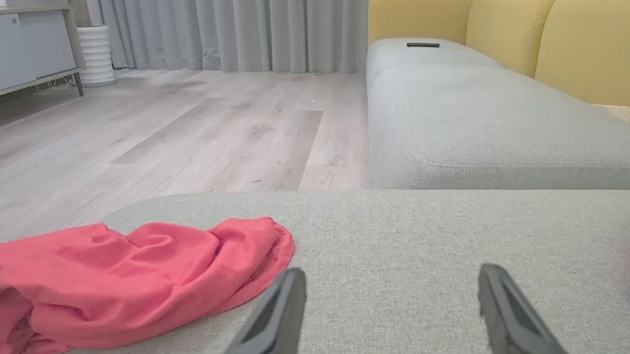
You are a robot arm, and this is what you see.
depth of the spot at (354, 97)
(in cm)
About 295 cm.
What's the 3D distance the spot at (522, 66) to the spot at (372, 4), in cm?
About 147 cm.
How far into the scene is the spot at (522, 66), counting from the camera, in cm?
About 175 cm.
